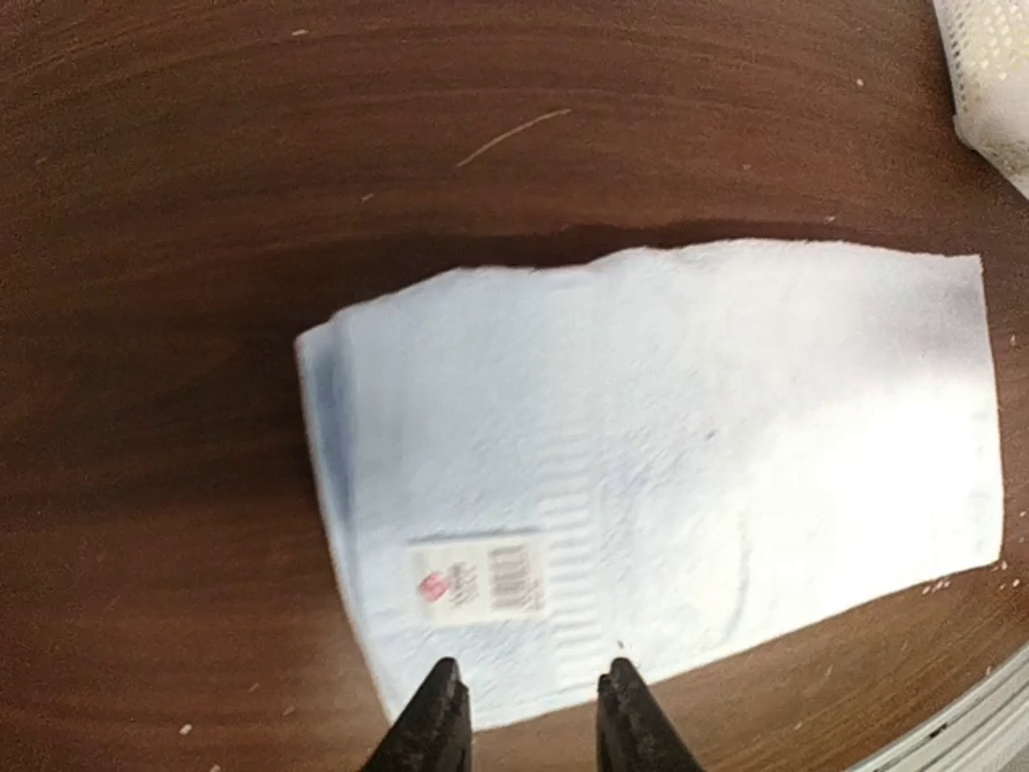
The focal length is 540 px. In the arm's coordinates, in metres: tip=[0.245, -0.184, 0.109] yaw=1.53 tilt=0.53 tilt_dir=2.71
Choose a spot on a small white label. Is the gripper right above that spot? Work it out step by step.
Small white label: at (479, 579)
Spot straight below the gripper: (474, 567)
Error right in the picture ≈ 0.002 m
Error up in the picture ≈ -0.005 m
Picture right, in the arm's axes = (cos(yaw), sin(yaw)) = (cos(1.53), sin(1.53)) = (0.041, 0.999)
Picture up, in the arm's axes = (-sin(yaw), cos(yaw)) = (-0.999, 0.041)
Move = error right * picture right + error up * picture up = 0.002 * (0.041, 0.999) + (-0.005) * (-0.999, 0.041) = (0.005, 0.002) m
Goal = tip + move = (0.245, -0.184) + (0.005, 0.002) = (0.250, -0.182) m
Length of the move = sqrt(0.005^2 + 0.002^2) = 0.005 m
Lined up (within 0.02 m)? 0.005 < 0.02, so yes
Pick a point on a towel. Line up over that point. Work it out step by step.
Towel: at (651, 457)
Spot straight below the gripper: (474, 567)
Error right in the picture ≈ 0.068 m
Error up in the picture ≈ 0.039 m
Picture right, in the arm's axes = (cos(yaw), sin(yaw)) = (cos(1.53), sin(1.53)) = (0.041, 0.999)
Picture up, in the arm's axes = (-sin(yaw), cos(yaw)) = (-0.999, 0.041)
Move = error right * picture right + error up * picture up = 0.068 * (0.041, 0.999) + 0.039 * (-0.999, 0.041) = (-0.036, 0.070) m
Goal = tip + move = (0.245, -0.184) + (-0.036, 0.070) = (0.209, -0.114) m
Length of the move = sqrt((-0.036)^2 + 0.070^2) = 0.079 m
Lined up to begin with (within 0.02 m)? 0.079 >= 0.02, so no
